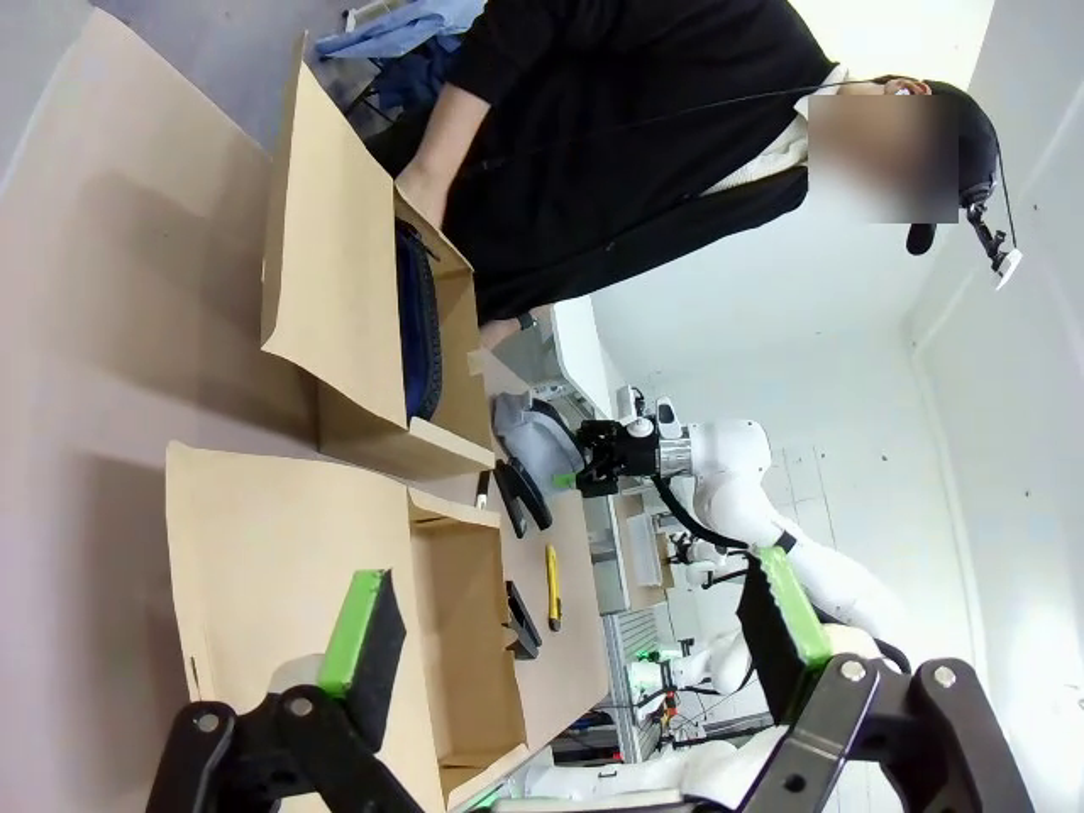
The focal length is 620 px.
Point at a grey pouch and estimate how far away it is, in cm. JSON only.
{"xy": [532, 432], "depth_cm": 90.6}
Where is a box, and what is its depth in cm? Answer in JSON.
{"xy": [273, 534], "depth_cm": 30.6}
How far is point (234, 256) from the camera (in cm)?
42.1
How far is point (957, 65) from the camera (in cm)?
208.5
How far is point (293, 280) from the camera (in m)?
0.331
